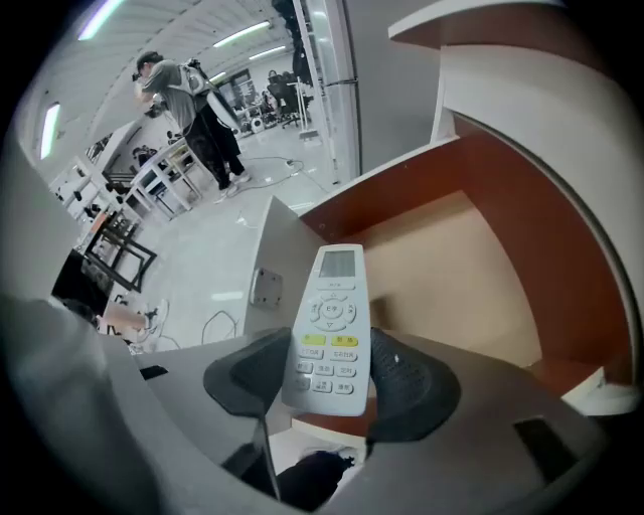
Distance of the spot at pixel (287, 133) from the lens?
Approximately 227.7 centimetres.
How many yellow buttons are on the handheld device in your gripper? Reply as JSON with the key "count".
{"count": 2}
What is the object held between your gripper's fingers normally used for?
It is a remote control, normally used to operate an appliance from a distance.
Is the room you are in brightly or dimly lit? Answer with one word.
Brightly
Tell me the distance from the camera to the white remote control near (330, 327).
Approximately 9.3 centimetres.
